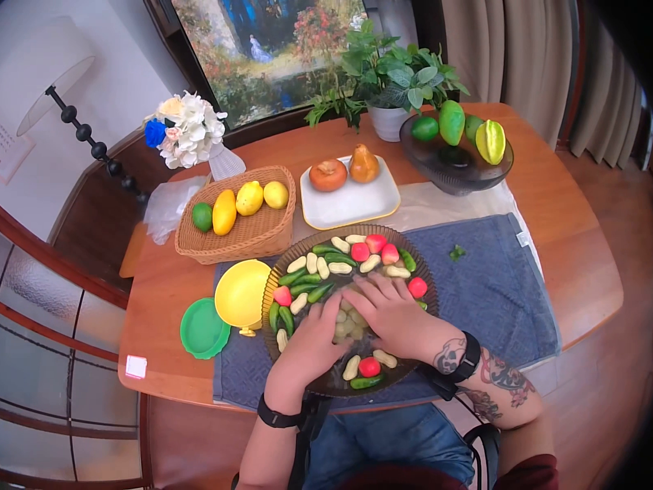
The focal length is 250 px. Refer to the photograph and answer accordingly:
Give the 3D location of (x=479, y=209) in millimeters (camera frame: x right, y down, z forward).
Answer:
(335, -78, 470)

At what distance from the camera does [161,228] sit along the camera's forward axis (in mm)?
612

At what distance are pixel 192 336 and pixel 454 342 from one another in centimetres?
48.1

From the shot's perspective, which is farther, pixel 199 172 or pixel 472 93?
pixel 472 93

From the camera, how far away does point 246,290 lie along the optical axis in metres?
0.44

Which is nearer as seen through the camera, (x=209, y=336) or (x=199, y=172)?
(x=209, y=336)

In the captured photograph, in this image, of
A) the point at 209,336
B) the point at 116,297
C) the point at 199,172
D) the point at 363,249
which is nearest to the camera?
the point at 363,249

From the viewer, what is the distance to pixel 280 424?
25.4 centimetres

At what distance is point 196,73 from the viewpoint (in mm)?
651

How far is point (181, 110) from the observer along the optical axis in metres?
0.41

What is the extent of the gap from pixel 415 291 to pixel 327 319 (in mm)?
136

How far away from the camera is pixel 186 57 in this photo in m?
0.61

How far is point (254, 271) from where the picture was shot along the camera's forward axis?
46.5 centimetres

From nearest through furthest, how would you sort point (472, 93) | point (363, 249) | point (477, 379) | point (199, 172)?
point (477, 379) → point (363, 249) → point (199, 172) → point (472, 93)

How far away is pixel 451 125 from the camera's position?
0.46 meters

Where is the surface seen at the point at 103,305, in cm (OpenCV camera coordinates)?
(-117.4, 31.7, 91.1)

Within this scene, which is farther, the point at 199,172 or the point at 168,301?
the point at 199,172

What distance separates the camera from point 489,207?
0.46m

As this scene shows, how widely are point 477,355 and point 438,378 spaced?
0.187 ft

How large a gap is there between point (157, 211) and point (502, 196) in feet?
3.02

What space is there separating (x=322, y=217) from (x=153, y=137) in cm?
41.0

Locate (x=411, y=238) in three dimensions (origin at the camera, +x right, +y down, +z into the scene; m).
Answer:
(0.167, -0.014, 0.475)

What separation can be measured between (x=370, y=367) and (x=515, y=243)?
0.39 metres
